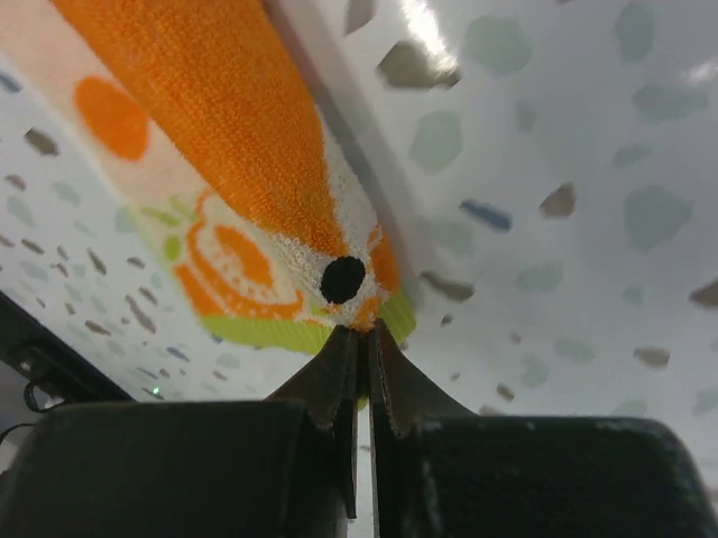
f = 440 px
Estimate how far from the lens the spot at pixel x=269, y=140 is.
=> Close to 11.6 centimetres.
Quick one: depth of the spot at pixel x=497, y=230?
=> Its depth is about 13.3 centimetres.
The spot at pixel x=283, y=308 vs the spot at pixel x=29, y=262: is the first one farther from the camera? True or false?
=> False
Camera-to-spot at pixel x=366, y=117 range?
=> It's roughly 12.3 centimetres from the lens.
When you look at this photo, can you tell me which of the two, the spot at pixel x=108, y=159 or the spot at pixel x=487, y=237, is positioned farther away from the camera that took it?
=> Looks like the spot at pixel x=108, y=159.
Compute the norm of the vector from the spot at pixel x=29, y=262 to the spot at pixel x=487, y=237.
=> approx 26.6 centimetres
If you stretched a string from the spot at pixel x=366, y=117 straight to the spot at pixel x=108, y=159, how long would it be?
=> That's roughly 11.3 centimetres.
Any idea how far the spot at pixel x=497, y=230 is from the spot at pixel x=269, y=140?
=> Roughly 7.1 centimetres in a straight line.
